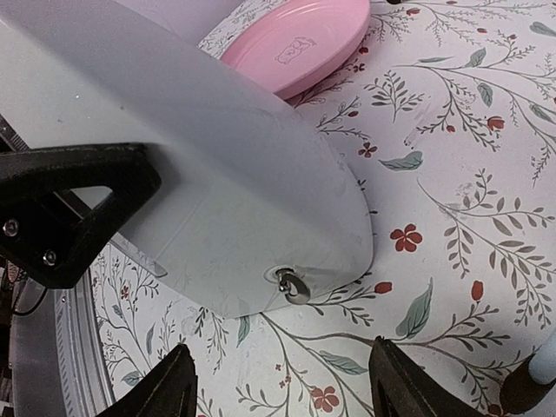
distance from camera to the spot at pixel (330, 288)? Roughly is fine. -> 15 centimetres
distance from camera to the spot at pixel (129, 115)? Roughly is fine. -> 8 centimetres
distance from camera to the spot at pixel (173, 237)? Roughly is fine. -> 12 centimetres
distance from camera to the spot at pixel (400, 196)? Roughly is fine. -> 16 centimetres
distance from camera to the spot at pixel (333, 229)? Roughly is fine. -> 13 centimetres
